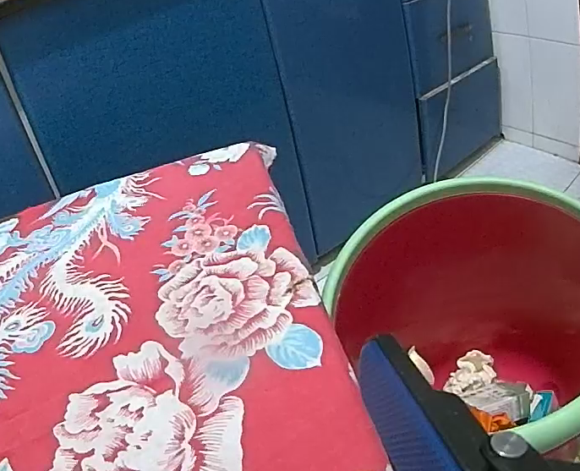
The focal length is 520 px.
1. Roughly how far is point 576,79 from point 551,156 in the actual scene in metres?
0.253 m
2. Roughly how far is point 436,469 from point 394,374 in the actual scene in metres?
0.025 m
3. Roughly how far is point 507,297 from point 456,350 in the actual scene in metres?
0.092 m
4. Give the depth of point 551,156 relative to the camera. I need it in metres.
1.413 m
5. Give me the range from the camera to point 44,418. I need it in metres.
0.292 m
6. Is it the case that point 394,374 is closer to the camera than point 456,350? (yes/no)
yes
